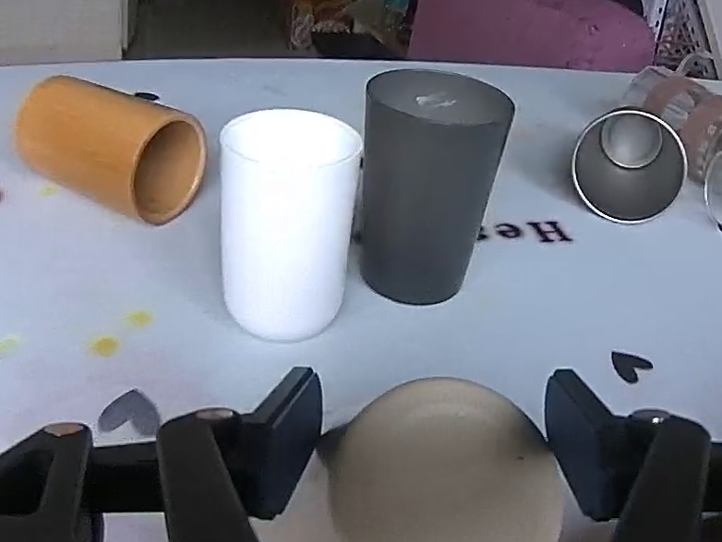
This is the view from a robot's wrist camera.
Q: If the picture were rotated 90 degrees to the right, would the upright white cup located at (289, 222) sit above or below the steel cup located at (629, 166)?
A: above
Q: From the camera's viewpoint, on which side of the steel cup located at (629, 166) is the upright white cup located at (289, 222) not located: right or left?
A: right
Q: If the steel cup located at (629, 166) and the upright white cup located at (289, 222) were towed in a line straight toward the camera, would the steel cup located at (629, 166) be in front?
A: no
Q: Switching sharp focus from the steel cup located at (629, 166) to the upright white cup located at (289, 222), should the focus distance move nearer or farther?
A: nearer
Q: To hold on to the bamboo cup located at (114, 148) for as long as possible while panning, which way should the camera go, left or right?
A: left
